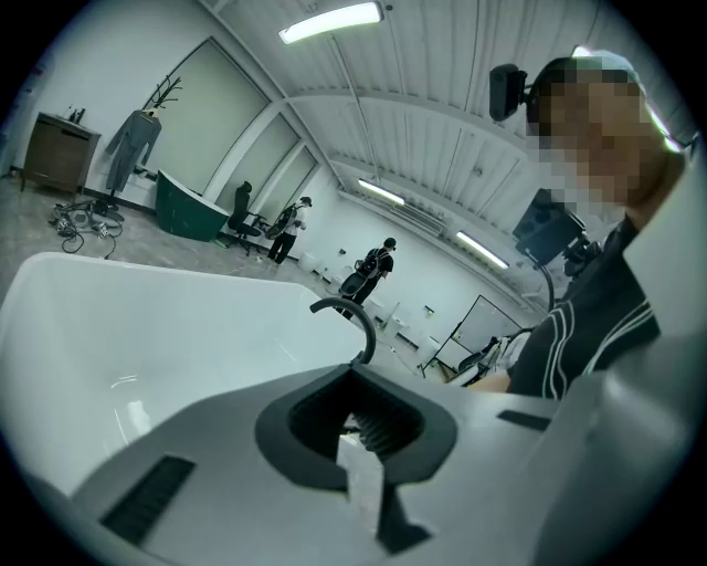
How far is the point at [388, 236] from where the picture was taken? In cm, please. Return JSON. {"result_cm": 425.4}
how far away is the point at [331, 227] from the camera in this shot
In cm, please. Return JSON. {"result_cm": 472.1}
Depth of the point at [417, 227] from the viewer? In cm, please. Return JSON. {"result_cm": 373.6}
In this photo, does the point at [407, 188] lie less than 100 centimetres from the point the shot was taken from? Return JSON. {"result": false}
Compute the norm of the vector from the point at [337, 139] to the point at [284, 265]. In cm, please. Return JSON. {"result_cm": 286.0}
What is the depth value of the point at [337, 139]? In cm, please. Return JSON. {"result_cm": 268.9}
